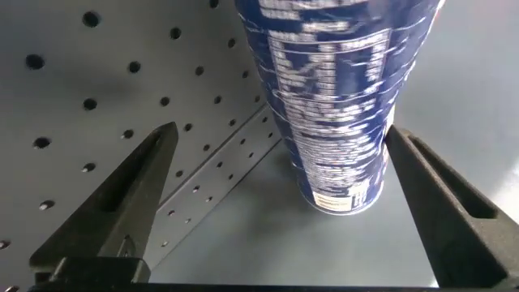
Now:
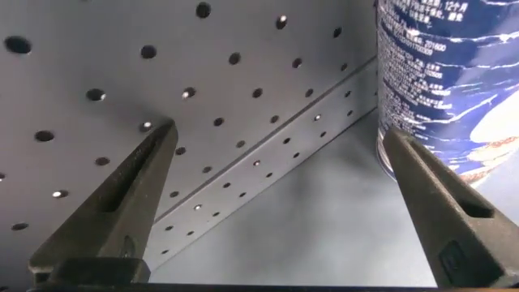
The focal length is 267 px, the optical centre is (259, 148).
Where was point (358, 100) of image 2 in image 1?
[255, 144]
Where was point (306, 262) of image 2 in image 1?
out of view
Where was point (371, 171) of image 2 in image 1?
[276, 202]
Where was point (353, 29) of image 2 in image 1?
[231, 95]
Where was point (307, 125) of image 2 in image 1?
[213, 172]
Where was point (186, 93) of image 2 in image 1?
[86, 168]
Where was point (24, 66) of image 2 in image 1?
out of view
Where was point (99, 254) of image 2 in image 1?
on the gripper
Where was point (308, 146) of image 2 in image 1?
[219, 189]
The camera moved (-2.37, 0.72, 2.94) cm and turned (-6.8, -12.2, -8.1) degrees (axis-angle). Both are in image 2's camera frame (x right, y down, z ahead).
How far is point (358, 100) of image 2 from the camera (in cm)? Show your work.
Match in image 1: (255, 144)
Lens distortion: small
With the camera's turn undone = (255, 144) rotated by (6.8, 12.2, 8.1) degrees = (316, 115)
Parallax in x = 316 - 358 = -42 px
Pixels from centre = 316 - 259 = 57 px
Depth = (focal length * move right - pixels from centre * move ahead) / parallax = (267 * (-2.37) - 57 * 2.94) / (-42) = (-632.79 - 167.58) / (-42) = -800.37 / (-42) = 19.1 cm
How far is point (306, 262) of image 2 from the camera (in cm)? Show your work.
Match in image 1: out of view, so can't triangulate
Estimated depth ~ 17.9 cm
